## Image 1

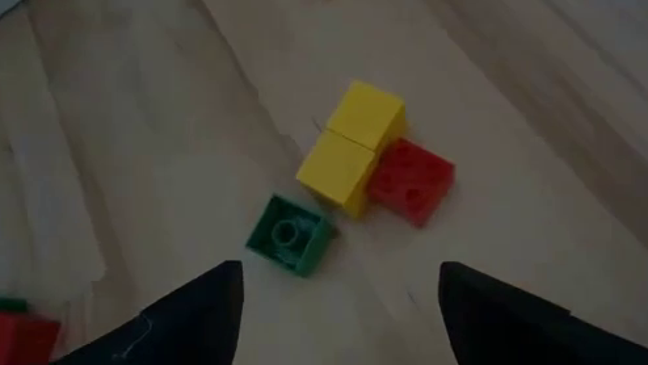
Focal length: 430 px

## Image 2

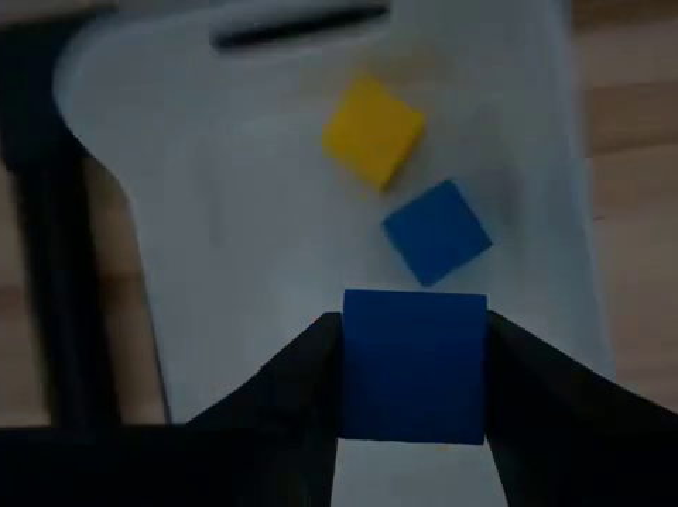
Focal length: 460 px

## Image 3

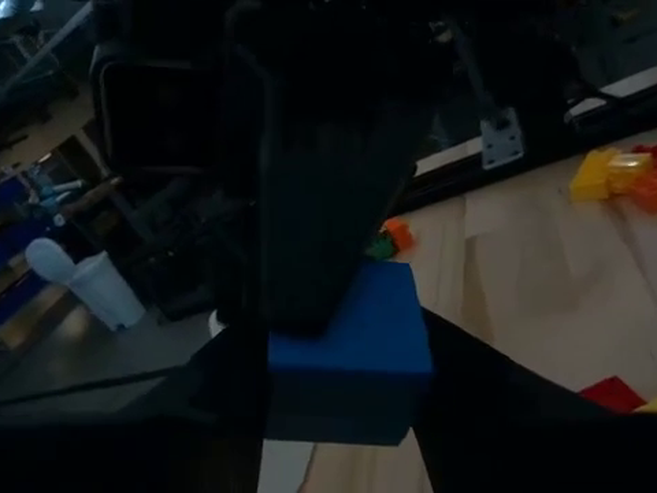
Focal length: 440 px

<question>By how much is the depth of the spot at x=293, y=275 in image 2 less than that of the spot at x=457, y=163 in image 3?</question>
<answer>456 mm.</answer>
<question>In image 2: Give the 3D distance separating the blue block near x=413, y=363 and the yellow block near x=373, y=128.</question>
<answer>About 108 mm.</answer>
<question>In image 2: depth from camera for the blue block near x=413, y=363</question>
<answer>About 91 mm.</answer>
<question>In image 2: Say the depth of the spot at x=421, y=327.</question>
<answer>About 92 mm.</answer>
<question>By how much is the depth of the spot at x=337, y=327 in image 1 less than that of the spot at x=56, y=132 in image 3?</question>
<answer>4202 mm.</answer>
